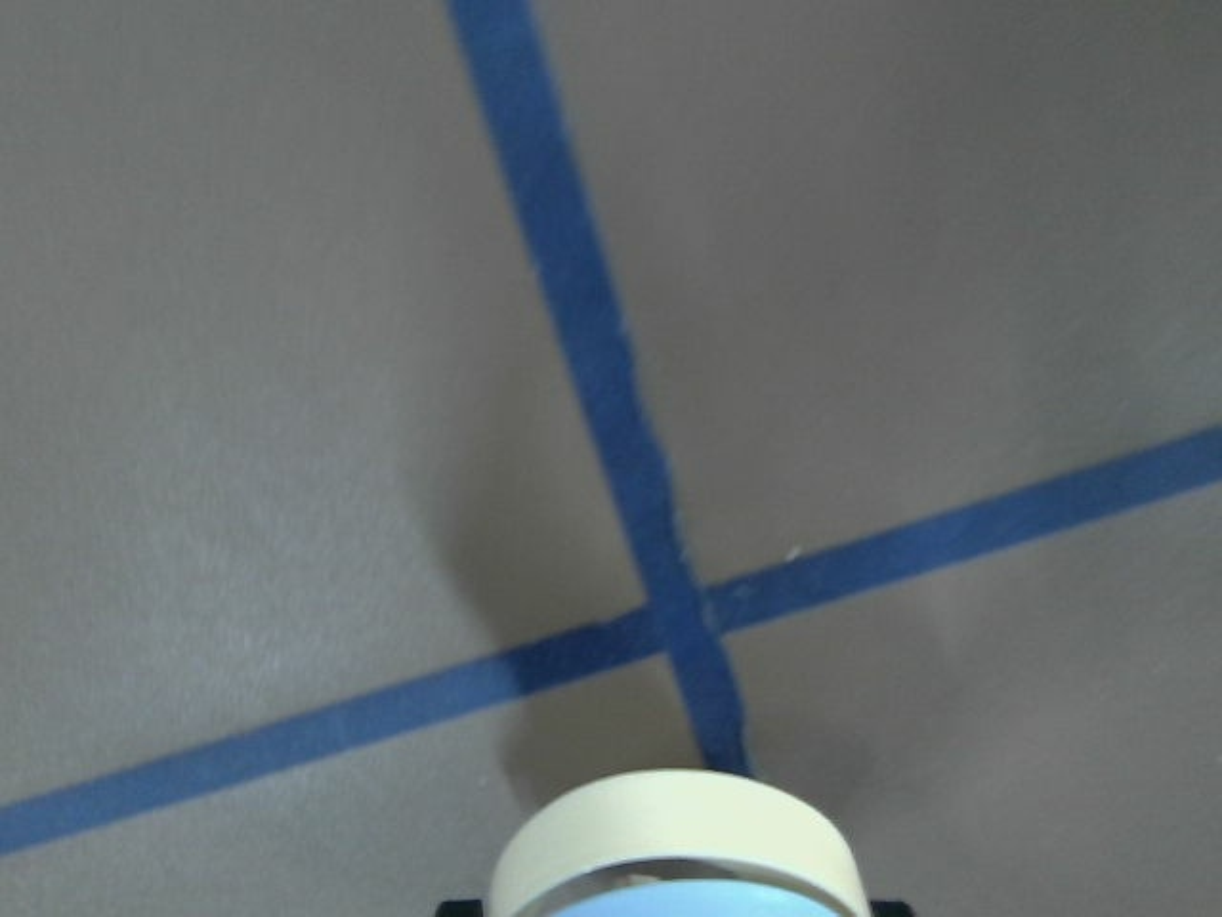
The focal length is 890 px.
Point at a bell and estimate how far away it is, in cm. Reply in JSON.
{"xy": [667, 841], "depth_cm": 12.2}
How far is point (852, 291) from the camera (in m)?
0.135
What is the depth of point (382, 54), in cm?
12.2
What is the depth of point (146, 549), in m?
0.151
